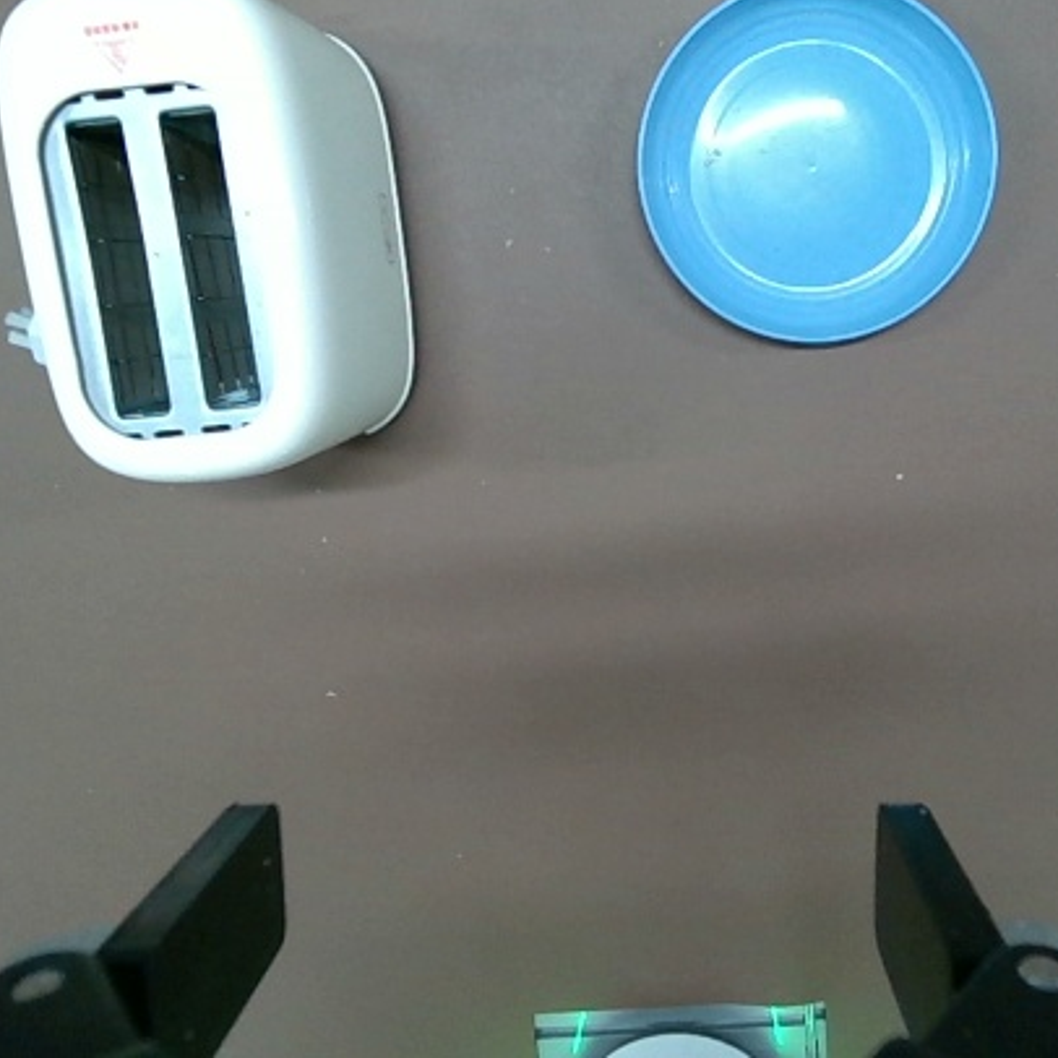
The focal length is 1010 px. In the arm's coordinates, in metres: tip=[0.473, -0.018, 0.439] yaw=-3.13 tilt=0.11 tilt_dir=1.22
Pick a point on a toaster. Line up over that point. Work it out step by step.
Toaster: at (196, 139)
Going straight down, the gripper lands at: (659, 403)
Gap right in the image ≈ -0.203 m
Gap up in the image ≈ 0.144 m
Image right, in the arm's axes = (cos(yaw), sin(yaw)) = (cos(-3.13), sin(-3.13)) = (-1.000, -0.012)
Image up, in the arm's axes = (-sin(yaw), cos(yaw)) = (0.012, -1.000)
Move = gap right * image right + gap up * image up = -0.203 * (-1.000, -0.012) + 0.144 * (0.012, -1.000) = (0.205, -0.142) m
Target = tip + move = (0.473, -0.018) + (0.205, -0.142) = (0.678, -0.160) m
Distance to move = sqrt(0.205^2 + (-0.142)^2) = 0.249 m
Lined up before the move (within 0.02 m)? 0.249 >= 0.02, so no
